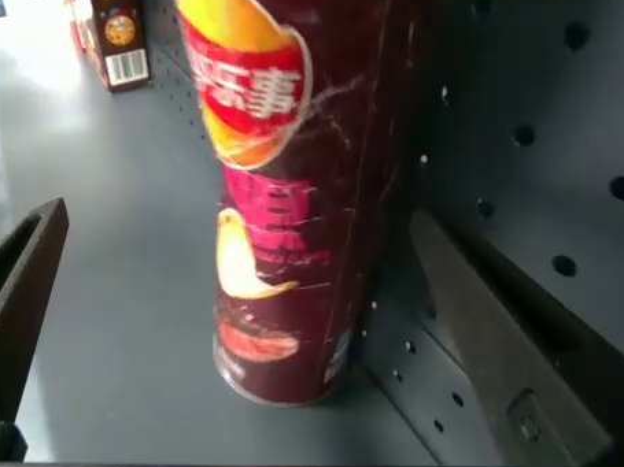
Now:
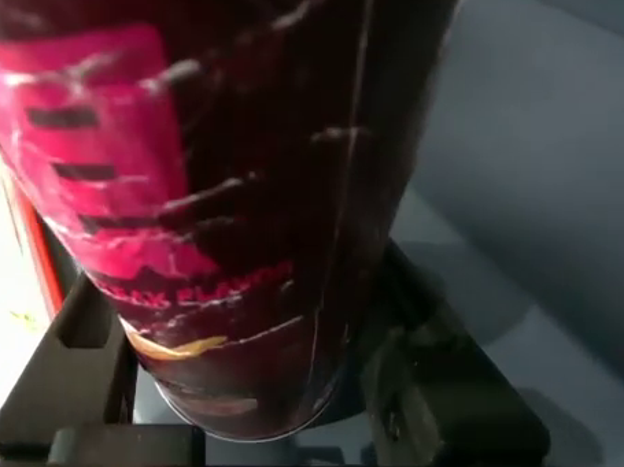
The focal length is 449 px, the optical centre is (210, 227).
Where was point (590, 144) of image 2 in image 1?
[212, 424]
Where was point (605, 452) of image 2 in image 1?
out of view
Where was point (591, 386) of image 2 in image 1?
out of view
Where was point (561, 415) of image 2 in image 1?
out of view
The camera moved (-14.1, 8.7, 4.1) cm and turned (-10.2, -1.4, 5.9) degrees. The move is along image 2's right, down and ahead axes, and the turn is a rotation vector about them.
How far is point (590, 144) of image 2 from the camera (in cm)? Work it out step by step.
In image 1: (212, 424)
Lens distortion: small
Without the rotation = (212, 424) rotated by (10.2, 1.4, -5.9) degrees = (238, 333)
Disparity in x = 238 - 590 = -352 px
Pixels from centre = 238 - 210 = 28 px
Depth = (focal length * move right - pixels from centre * move ahead) / disparity = (449 * (-14.1) - 28 * 4.1) / (-352) = (-6330.9 - 114.8) / (-352) = -6445.7 / (-352) = 18.3 cm
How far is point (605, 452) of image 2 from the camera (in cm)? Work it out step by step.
In image 1: out of view, so can't triangulate
Depth by eye ~ 12.5 cm
